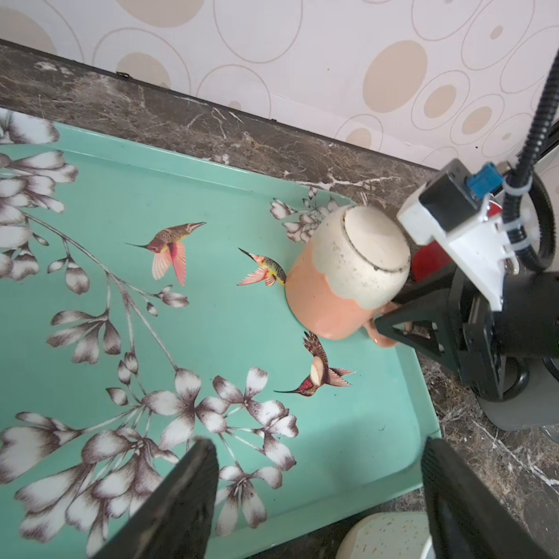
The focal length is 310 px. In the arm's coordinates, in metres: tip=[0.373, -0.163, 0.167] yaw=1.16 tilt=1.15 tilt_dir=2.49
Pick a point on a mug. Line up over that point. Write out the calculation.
Mug: pixel (347, 276)
Where the gripper would land: (207, 494)
Gap right in the image: about 0.065 m
Gap up in the image: about 0.134 m
Image right, in the arm's axes = (cos(yaw), sin(yaw)) = (cos(1.16), sin(1.16)) = (0.399, 0.917)
Image up, in the arm's axes = (-sin(yaw), cos(yaw)) = (-0.917, 0.399)
Move = gap right * image right + gap up * image up = 0.065 * (0.399, 0.917) + 0.134 * (-0.917, 0.399) = (-0.097, 0.113) m
Goal = tip + move = (0.373, -0.163) + (-0.097, 0.113) = (0.276, -0.050) m
Distance to move = sqrt((-0.097)^2 + 0.113^2) = 0.149 m
Lined up before the move (within 0.02 m)? 0.149 >= 0.02, so no
